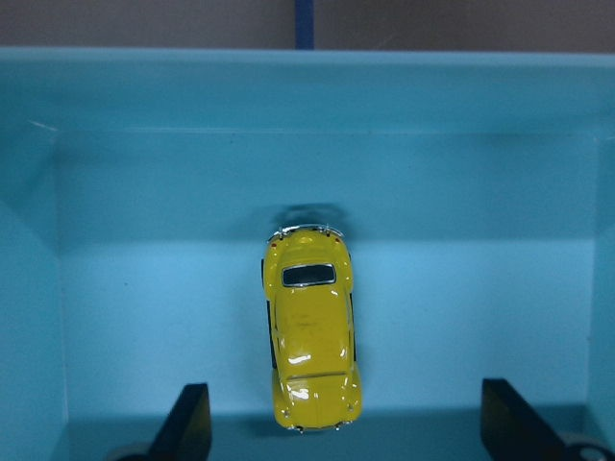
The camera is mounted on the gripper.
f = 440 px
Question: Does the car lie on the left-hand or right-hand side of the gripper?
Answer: My answer: left.

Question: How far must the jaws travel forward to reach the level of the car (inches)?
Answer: Roughly 2.0 in ahead of the tips.

